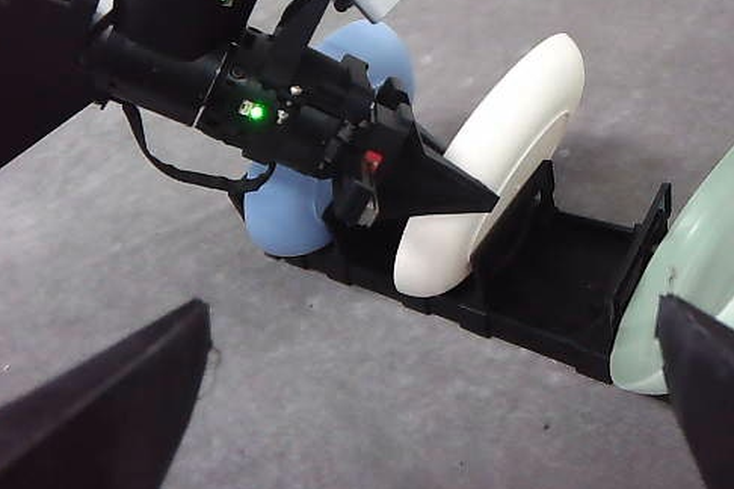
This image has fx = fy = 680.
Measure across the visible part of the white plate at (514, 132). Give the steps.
Physical size ≈ 19.5 cm
Opposite edges: (400, 291), (574, 45)
Size in the image = √((574 − 400)² + (291 − 45)²) = 301 px
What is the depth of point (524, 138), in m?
0.403
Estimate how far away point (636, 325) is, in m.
0.428
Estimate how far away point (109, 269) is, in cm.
65.0
